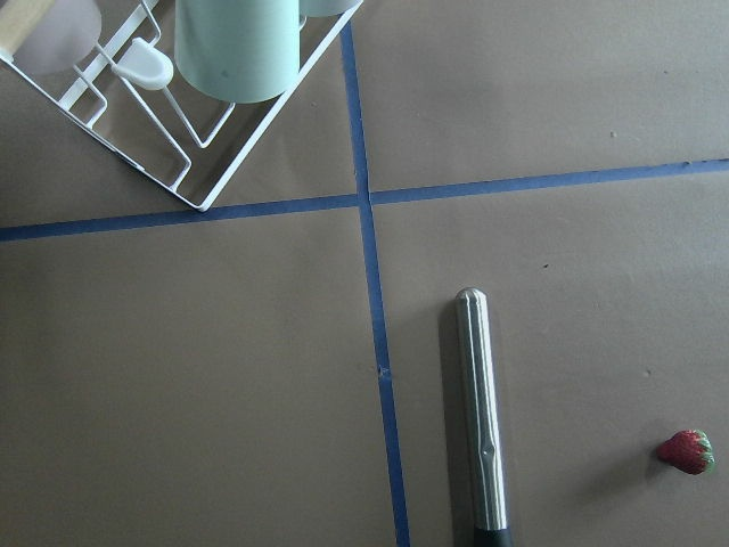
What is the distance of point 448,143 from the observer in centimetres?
41.6

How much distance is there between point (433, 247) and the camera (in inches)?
16.10

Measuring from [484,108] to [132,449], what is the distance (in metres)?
0.370

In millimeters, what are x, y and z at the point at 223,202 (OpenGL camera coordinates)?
(-107, 56, -401)

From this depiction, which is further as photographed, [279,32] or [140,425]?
[140,425]

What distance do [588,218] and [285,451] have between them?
11.59 inches

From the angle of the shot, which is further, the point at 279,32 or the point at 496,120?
the point at 496,120

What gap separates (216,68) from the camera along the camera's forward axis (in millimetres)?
295

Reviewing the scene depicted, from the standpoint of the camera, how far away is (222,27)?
27.7 cm

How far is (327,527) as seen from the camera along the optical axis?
0.387 meters

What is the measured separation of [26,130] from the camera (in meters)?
0.395

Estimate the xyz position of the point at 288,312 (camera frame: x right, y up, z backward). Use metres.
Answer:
(-0.057, -0.027, -0.398)

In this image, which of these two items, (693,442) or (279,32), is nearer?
(279,32)

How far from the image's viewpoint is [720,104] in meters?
0.433

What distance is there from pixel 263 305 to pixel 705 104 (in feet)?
1.288

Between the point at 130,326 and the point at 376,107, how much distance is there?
0.249 m

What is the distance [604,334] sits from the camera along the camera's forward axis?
41.2cm

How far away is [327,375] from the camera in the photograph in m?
0.396

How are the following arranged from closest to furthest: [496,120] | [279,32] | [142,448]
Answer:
[279,32]
[142,448]
[496,120]

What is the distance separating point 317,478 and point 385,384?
0.277 ft

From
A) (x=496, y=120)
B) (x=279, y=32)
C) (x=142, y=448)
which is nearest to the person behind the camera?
(x=279, y=32)

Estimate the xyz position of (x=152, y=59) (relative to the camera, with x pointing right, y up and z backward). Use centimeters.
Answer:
(-9.9, 10.1, -24.7)

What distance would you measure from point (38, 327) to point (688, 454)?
483mm
